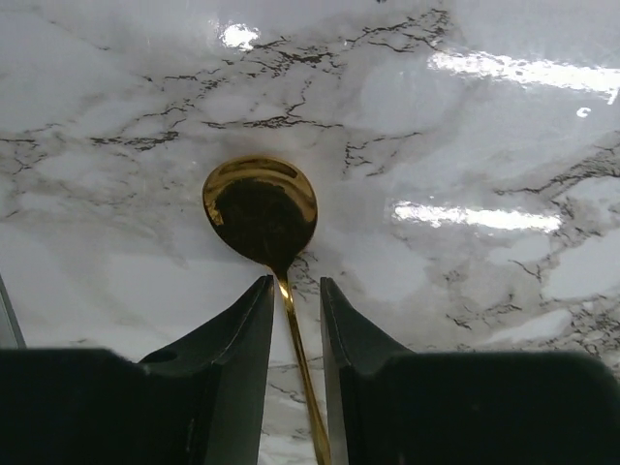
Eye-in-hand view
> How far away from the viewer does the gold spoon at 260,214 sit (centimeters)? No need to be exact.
Approximately 14 centimeters.
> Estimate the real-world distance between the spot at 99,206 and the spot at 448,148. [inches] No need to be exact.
Just about 5 inches.
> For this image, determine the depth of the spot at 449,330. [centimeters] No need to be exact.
Approximately 19 centimeters.
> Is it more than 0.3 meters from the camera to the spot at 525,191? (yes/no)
No.
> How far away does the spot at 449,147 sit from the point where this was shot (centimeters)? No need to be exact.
The spot at 449,147 sits about 14 centimeters away.
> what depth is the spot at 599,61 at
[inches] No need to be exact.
Roughly 5 inches.
